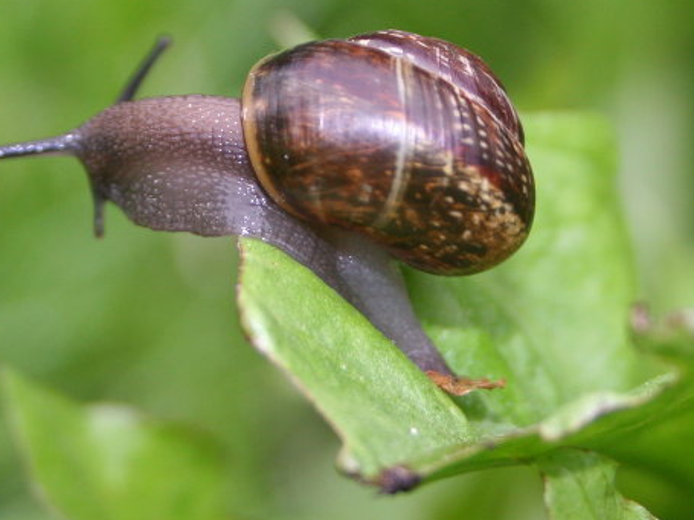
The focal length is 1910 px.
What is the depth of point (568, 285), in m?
0.11
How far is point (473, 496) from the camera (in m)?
0.12
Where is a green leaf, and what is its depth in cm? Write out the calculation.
Location: (475, 331)
Edge pixels: (314, 400), (629, 261)
Apparent size = √((629 - 314)² + (400 - 261)²) = 344 px
Actual size ≈ 1.9 cm
Distance from the camera = focal length × actual size / apparent size = 1910 × 1.9 / 344 = 10.5 cm
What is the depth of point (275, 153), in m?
0.11
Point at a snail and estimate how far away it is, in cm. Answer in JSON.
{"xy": [325, 168], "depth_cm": 11.0}
